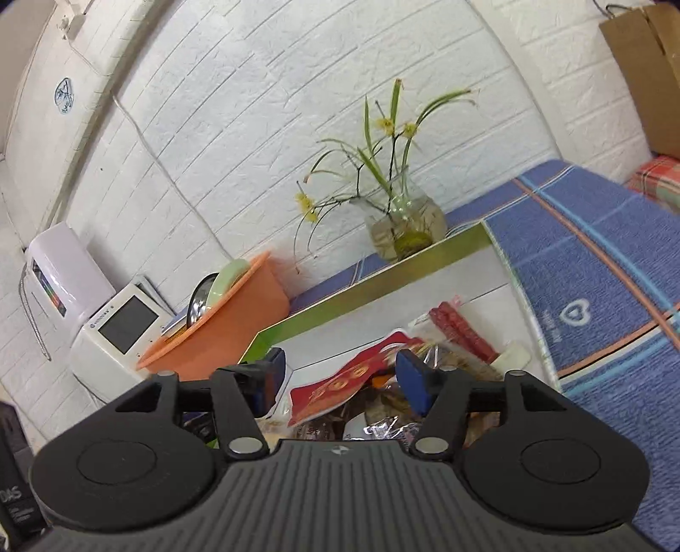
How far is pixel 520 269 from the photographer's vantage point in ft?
0.894

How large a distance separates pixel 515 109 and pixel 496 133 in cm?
5.7

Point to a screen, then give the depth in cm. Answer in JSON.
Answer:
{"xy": [123, 325], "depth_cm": 65.9}

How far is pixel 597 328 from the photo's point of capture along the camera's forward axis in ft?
0.527

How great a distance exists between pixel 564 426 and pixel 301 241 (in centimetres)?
58.0

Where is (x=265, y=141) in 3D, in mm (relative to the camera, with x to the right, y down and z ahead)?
(-136, -242, 524)

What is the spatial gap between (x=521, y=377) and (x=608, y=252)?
213 mm

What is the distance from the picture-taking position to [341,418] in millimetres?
195

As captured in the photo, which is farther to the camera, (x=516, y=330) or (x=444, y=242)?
(x=444, y=242)

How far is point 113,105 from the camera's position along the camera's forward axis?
0.526 metres

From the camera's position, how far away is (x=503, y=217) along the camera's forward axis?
14.89 inches

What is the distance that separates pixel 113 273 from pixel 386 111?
0.882 meters

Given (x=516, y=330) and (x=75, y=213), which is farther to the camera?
(x=75, y=213)

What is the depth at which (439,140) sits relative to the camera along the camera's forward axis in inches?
18.22

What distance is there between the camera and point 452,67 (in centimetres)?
39.7

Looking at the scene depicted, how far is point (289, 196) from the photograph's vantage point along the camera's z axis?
56.8 cm

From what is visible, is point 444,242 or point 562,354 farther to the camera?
point 444,242

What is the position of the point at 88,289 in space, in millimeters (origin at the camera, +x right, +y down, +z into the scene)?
(-670, 36, 639)
